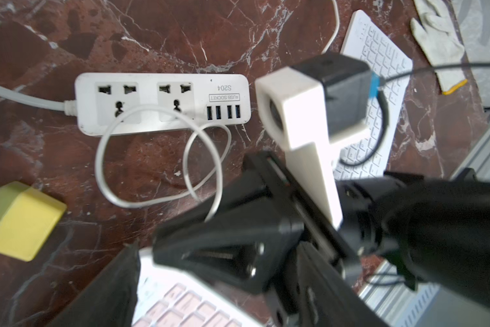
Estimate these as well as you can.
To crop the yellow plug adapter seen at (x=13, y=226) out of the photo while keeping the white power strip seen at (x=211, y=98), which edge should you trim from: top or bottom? bottom
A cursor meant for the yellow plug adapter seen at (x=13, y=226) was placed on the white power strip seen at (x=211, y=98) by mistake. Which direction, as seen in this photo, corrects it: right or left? left
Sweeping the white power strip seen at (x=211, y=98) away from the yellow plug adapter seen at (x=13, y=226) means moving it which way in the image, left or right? right
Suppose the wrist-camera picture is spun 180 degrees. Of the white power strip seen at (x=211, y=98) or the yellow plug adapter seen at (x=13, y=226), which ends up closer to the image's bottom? the white power strip
